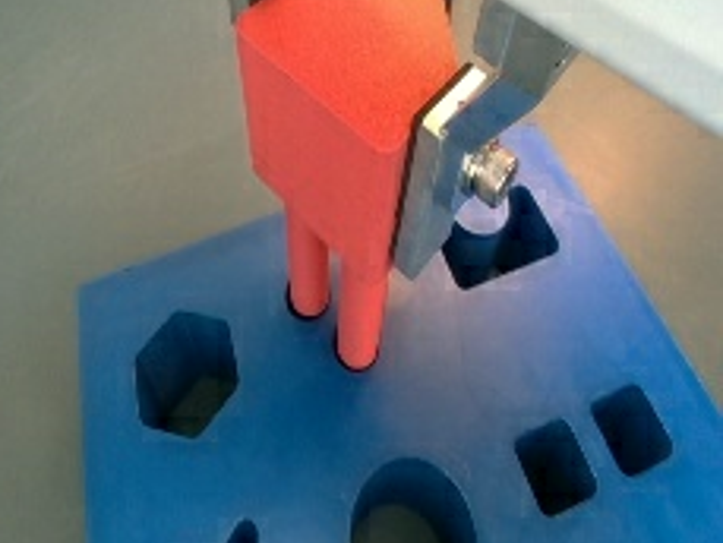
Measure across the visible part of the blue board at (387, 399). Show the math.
True size ≈ 23.9 cm
Edges: (83, 399), (708, 399)
Size in pixels = 708 − 83 = 625 px
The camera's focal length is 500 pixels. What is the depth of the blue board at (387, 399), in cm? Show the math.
Distance from the camera = focal length × true size / size in pixels = 500 × 23.9 / 625 = 19.1 cm
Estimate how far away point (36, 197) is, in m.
0.305
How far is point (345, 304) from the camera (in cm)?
17.0
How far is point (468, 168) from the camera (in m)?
0.116
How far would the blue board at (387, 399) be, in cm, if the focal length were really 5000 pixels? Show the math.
Distance from the camera = focal length × true size / size in pixels = 5000 × 23.9 / 625 = 191.2 cm
